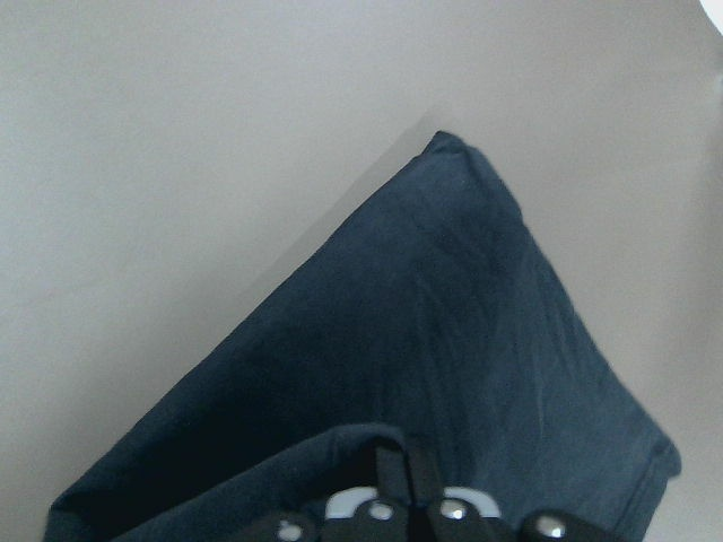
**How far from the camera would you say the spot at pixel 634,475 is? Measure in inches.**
around 15 inches

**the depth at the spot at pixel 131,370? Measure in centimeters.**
around 25 centimeters

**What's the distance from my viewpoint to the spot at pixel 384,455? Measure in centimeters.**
around 15 centimeters

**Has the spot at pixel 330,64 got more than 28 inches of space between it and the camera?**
nope

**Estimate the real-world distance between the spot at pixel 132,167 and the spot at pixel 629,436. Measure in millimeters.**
around 367 millimeters

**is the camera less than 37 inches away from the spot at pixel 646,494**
yep

